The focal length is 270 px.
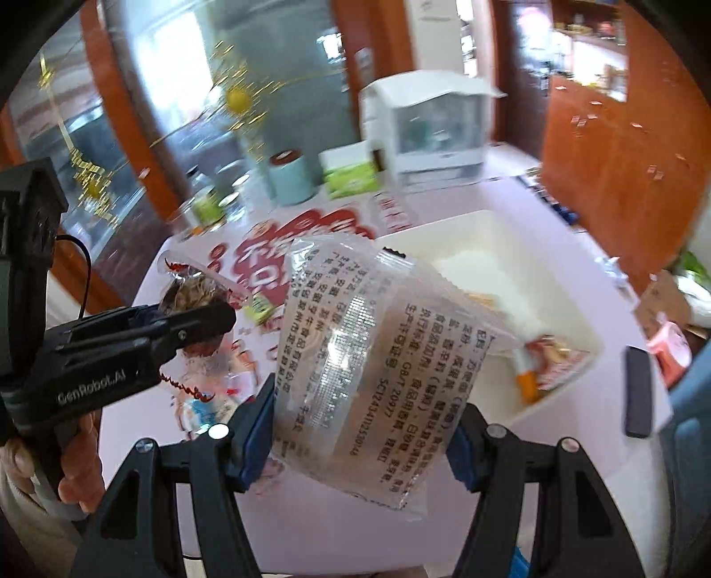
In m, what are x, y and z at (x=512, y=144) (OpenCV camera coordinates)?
(1.853, -1.921, 2.420)

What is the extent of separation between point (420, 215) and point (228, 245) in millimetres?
477

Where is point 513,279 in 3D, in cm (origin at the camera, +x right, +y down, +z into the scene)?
(26.6, -4.5, 40.6)

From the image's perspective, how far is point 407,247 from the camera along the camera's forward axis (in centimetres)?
42.7

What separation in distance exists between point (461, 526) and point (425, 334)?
30.5 cm

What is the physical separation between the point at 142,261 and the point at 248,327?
153.8 centimetres

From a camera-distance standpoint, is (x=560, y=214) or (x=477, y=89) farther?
(x=560, y=214)

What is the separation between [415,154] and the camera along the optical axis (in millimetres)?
535

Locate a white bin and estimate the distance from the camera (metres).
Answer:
(573, 311), 0.280 metres

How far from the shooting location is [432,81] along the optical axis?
417 mm

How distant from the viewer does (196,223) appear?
0.679m

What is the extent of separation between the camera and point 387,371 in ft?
0.272

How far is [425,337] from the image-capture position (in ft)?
0.268

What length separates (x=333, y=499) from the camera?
27.2cm

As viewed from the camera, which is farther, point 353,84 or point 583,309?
point 353,84

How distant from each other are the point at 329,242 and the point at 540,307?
15.21 inches

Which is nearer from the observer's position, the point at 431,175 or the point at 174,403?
the point at 174,403

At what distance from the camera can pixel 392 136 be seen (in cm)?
51.1
